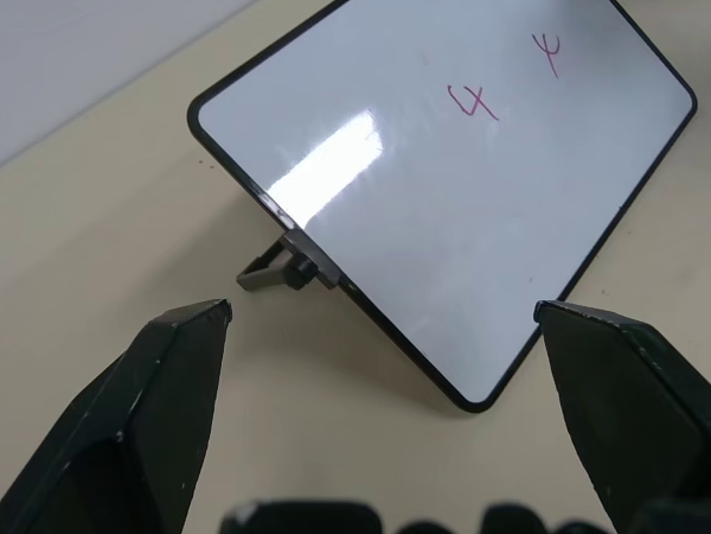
Is the surface at (x=543, y=121) further back in the scene than the surface at (x=377, y=401)? Answer yes or no.
yes

Which is more close to camera, the surface at (x=365, y=302) or the surface at (x=148, y=483)? Use a full sentence.
Measured from the camera, the closer of the surface at (x=365, y=302) and the surface at (x=148, y=483) is the surface at (x=148, y=483).

Please give distance of the surface at (x=543, y=121) from the surface at (x=140, y=342). Reply in plain English.
Straight-line distance, the surface at (x=543, y=121) to the surface at (x=140, y=342): 26.0 centimeters.

does the surface at (x=140, y=342) sit closer to the lens than the surface at (x=424, y=274) does
Answer yes or no.
yes

